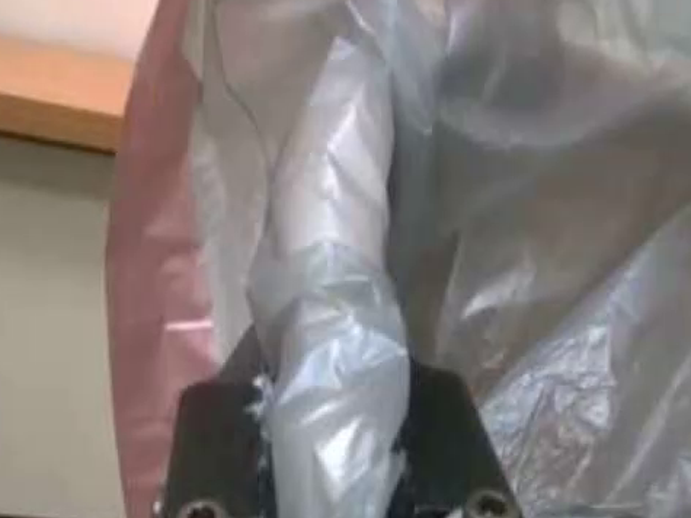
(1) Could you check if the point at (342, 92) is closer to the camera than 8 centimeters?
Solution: No.
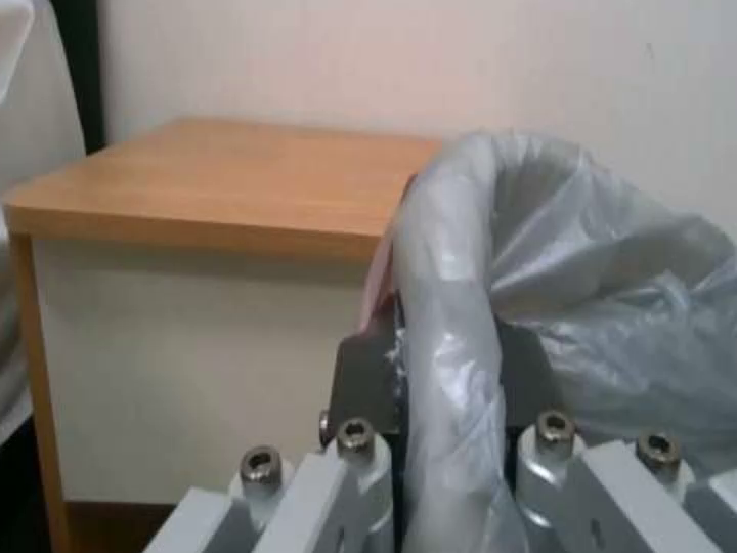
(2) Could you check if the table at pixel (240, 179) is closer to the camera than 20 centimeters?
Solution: No.
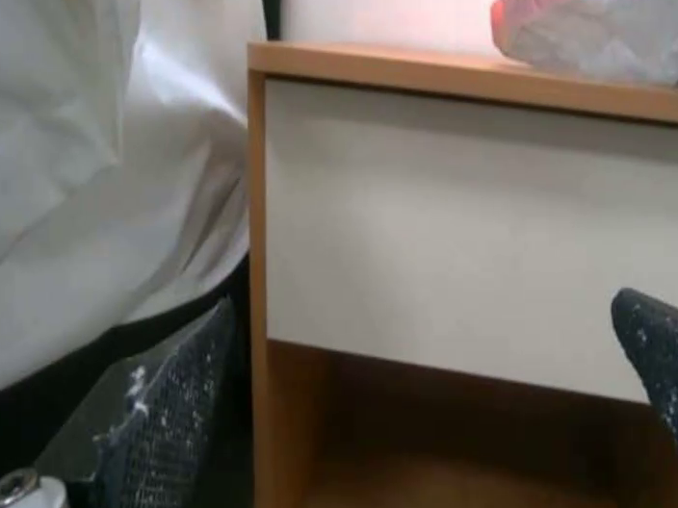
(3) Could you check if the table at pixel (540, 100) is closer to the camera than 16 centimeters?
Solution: No.
